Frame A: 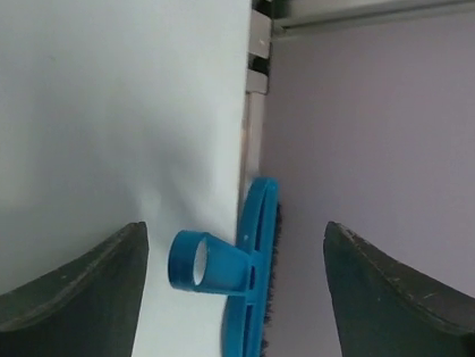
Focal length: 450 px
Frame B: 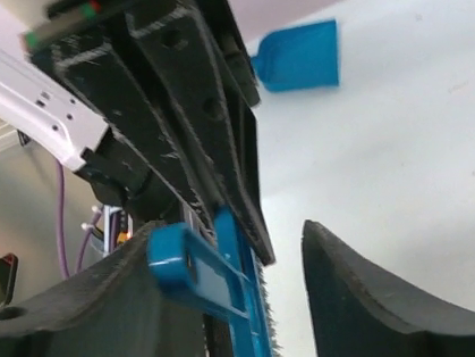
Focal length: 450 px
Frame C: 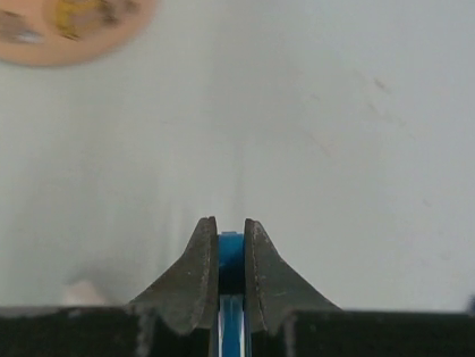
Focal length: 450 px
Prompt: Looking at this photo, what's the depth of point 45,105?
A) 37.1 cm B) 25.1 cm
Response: A

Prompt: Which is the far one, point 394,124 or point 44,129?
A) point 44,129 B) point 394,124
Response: B

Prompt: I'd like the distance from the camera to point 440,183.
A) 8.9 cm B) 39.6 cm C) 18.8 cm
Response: B

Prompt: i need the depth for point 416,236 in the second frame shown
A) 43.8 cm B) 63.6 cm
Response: A

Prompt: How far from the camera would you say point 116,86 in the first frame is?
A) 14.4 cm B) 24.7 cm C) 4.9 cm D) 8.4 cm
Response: A

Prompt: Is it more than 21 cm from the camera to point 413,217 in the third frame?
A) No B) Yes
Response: B

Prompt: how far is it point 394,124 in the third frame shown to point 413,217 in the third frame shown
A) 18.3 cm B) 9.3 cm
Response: B

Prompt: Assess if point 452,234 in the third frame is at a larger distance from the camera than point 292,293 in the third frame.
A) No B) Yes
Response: B

